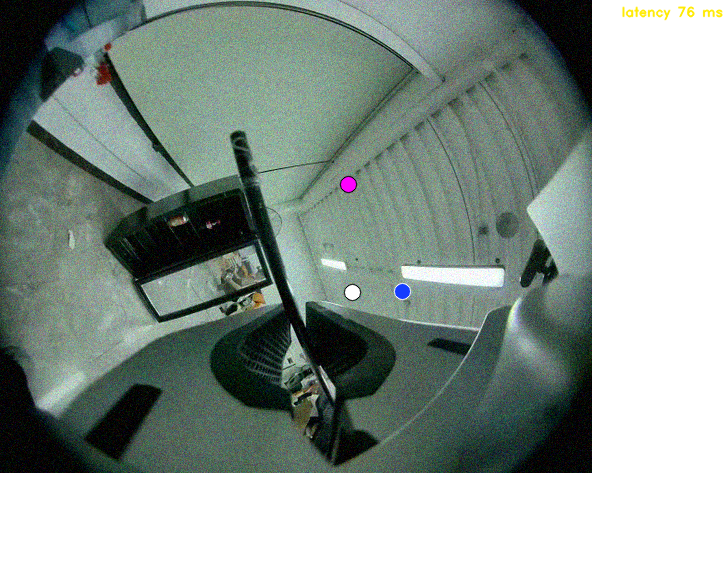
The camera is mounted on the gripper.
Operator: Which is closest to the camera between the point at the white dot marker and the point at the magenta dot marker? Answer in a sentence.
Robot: The point at the magenta dot marker is in front.
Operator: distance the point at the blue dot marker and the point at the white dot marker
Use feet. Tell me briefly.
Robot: Somewhere around 5.1 ft.
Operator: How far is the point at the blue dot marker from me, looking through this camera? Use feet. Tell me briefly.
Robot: Estimated at 6.2 ft.
